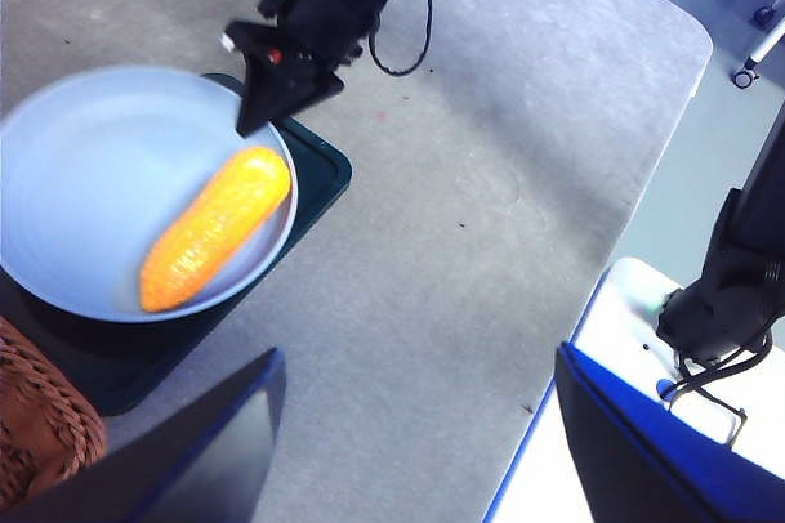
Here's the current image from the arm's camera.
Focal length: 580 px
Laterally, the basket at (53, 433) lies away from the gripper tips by 198 millimetres to the left.
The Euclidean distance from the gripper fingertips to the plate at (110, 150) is 408 millimetres.
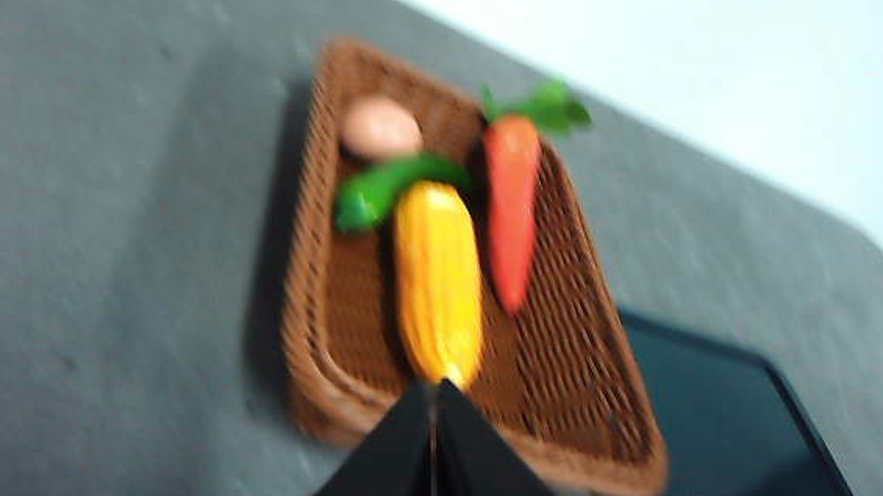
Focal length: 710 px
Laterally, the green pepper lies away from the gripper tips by 38 millimetres to the left.
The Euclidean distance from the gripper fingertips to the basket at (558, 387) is 285 millimetres.
